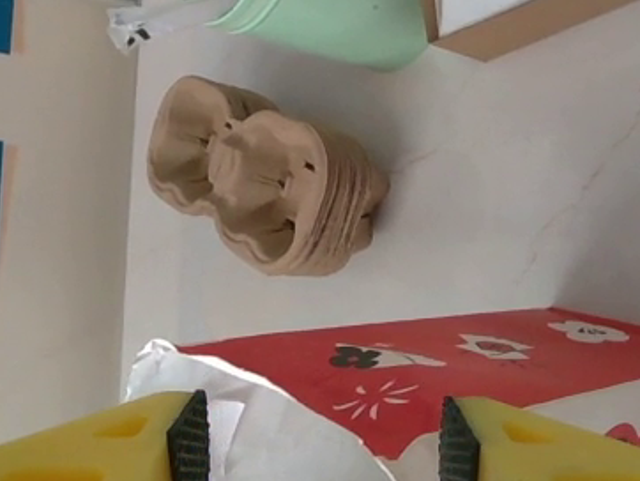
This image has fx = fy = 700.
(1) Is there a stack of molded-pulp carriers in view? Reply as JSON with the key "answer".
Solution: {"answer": "yes"}
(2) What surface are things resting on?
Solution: They are resting on a pale surface with faint marble-like veins.
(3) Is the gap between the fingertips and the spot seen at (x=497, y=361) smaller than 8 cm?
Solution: No.
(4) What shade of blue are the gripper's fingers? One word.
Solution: Yellow
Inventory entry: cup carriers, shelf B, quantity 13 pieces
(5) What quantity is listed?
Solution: The listed quantity is 13 pieces.
